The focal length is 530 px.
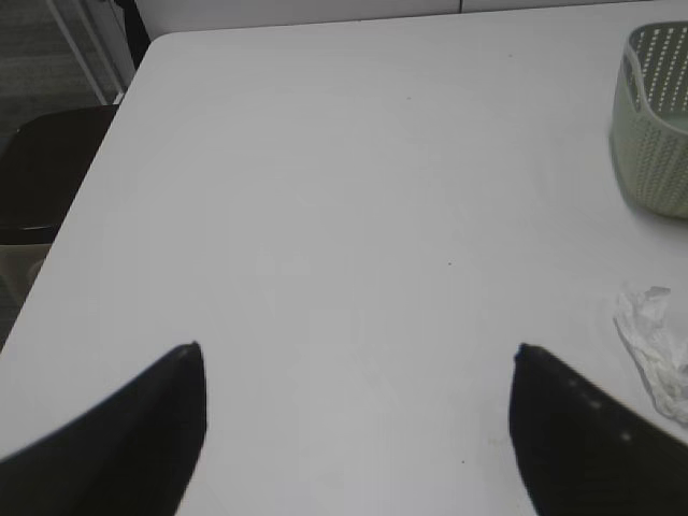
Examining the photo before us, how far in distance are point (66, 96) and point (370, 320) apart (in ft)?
6.525

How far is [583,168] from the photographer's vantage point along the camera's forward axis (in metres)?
0.461

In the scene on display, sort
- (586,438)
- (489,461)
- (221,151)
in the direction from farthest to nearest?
(221,151)
(489,461)
(586,438)

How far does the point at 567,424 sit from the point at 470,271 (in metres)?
0.317

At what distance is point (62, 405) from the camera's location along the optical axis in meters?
0.362

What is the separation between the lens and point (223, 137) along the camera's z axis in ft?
1.728

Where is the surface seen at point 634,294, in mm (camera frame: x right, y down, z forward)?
(201, 37, 369)

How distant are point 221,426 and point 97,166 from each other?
0.990 ft

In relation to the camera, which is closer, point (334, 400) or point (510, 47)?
point (334, 400)

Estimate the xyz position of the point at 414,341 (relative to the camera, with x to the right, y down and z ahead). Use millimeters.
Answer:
(49, 71, 371)

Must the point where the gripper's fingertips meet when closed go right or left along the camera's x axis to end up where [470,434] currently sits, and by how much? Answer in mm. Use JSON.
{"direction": "right", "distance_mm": 76}

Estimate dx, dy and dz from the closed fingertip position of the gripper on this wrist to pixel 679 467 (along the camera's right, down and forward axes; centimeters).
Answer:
(4.3, -0.1, -4.8)

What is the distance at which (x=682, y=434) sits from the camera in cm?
32.1

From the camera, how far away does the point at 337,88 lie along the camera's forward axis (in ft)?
1.848

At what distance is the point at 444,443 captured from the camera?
0.327m

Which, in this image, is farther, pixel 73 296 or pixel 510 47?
pixel 510 47

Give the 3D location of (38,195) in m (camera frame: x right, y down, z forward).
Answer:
(-0.464, -0.069, 0.810)

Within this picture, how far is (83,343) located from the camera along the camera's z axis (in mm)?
390

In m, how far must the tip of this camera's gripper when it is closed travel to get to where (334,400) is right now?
0.240

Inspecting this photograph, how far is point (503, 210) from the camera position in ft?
1.438

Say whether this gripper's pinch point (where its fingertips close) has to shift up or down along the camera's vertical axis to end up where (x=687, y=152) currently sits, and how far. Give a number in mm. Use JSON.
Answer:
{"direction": "up", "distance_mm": 92}

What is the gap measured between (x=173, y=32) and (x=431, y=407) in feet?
1.873

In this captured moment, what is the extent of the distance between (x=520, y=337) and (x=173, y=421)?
12.18 inches

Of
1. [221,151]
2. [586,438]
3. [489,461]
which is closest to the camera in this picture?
[586,438]

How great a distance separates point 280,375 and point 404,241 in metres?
0.146

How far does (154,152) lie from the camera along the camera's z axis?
52.1 cm

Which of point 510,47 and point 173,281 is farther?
point 510,47
